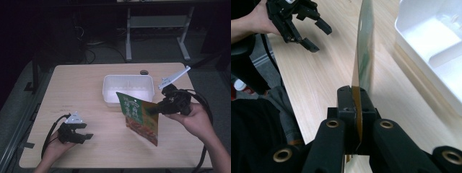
closest to lens, pixel 277,131 or pixel 437,90: pixel 437,90
sensor-to-white bin near 448,54 distance: 28.8 cm
pixel 407,72 camera depth: 33.1 cm
